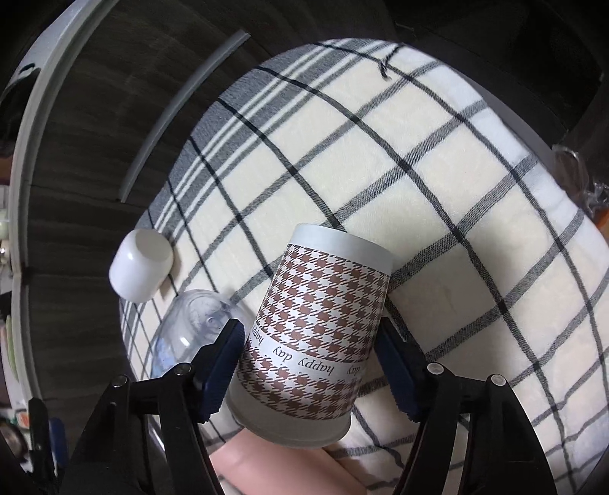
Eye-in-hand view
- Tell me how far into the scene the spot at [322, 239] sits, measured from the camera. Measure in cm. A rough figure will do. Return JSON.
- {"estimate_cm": 9}
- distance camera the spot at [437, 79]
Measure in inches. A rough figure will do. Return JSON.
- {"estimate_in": 5}
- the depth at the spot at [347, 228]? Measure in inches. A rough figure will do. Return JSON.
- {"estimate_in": 6}
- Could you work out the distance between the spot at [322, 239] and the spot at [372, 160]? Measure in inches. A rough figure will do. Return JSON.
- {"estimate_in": 3}
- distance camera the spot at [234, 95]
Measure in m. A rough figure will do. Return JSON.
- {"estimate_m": 0.22}
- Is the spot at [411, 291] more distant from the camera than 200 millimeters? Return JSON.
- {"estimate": false}
